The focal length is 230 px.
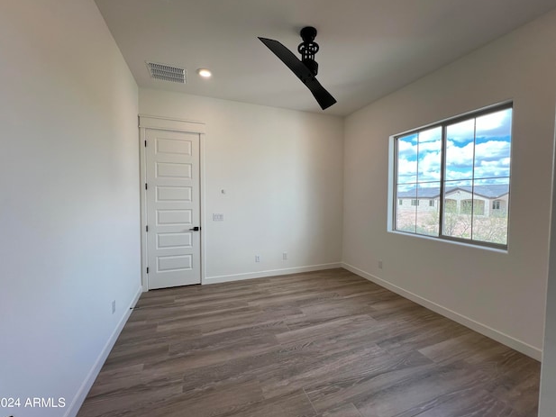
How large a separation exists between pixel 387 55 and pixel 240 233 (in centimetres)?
312

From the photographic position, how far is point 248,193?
3915 millimetres

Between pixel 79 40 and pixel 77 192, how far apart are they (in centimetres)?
107

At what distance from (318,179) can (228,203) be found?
174cm

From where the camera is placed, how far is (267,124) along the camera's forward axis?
13.0ft

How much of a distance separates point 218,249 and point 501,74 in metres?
4.00

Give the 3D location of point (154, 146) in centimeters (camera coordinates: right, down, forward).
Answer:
(-180, -91, 341)

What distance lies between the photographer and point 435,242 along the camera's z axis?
2827 millimetres

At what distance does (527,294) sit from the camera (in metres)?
2.03

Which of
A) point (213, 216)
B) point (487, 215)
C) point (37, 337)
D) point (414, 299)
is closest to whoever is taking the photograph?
point (37, 337)

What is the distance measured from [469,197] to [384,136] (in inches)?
59.0

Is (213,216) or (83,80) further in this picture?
(213,216)

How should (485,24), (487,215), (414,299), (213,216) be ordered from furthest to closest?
(213,216) → (414,299) → (487,215) → (485,24)

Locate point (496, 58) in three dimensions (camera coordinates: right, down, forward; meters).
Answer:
(2.11, -1.45, 2.19)

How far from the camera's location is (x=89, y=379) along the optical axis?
67.2 inches

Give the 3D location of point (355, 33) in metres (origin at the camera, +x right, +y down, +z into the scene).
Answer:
(0.73, -1.65, 2.16)

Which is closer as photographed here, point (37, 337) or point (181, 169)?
point (37, 337)

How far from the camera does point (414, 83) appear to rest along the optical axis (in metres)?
3.01

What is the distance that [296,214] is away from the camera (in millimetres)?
4258

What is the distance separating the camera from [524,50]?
200 centimetres

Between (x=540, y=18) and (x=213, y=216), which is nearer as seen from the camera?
(x=540, y=18)

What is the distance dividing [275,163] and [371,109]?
5.95 feet

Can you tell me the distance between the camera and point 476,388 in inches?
66.6
